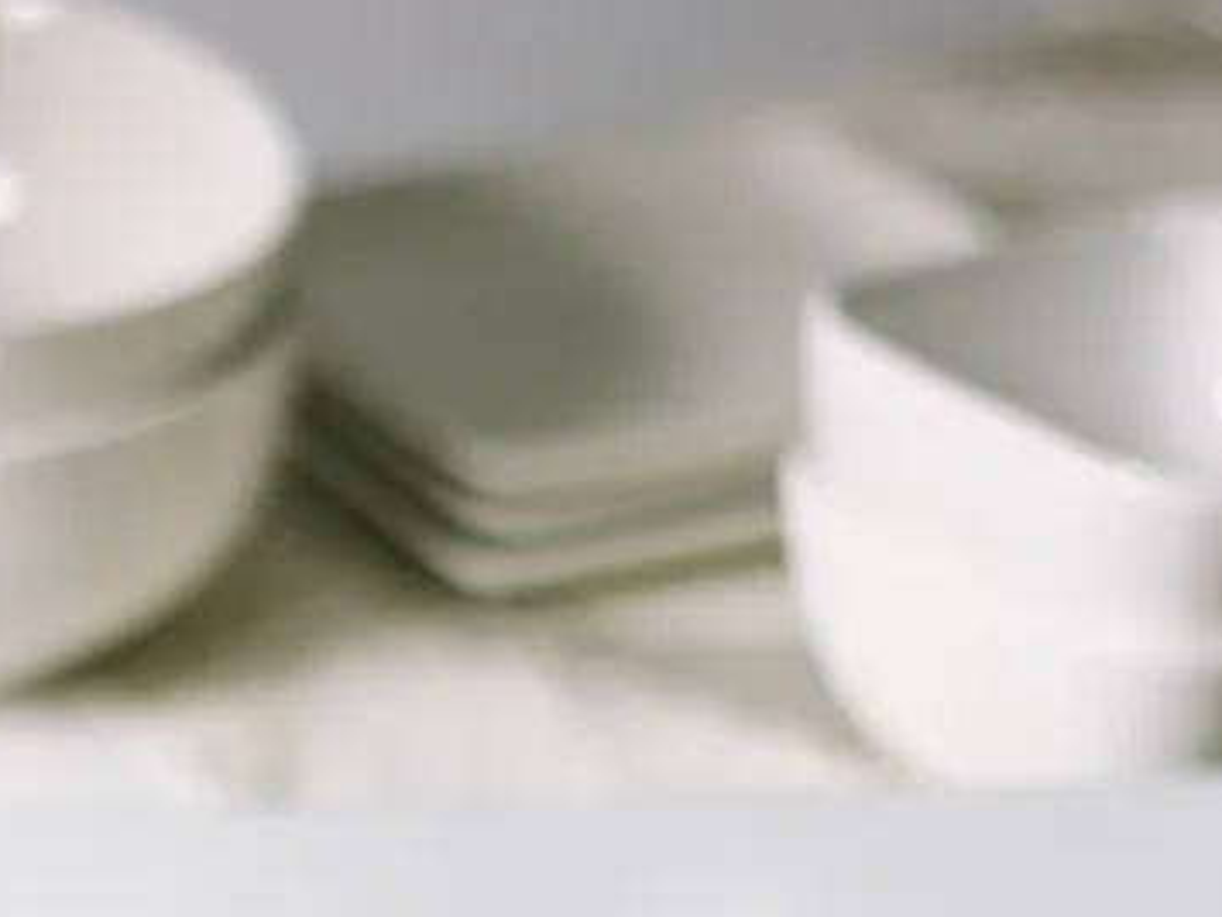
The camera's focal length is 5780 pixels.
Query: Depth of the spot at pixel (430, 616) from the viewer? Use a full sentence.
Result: Along the camera's viewing axis, the spot at pixel (430, 616) is 1000 millimetres out.
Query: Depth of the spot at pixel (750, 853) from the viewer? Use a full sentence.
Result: The spot at pixel (750, 853) is at a depth of 887 millimetres.
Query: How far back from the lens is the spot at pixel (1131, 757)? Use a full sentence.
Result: As far as I can tell, the spot at pixel (1131, 757) is 906 millimetres from the camera.
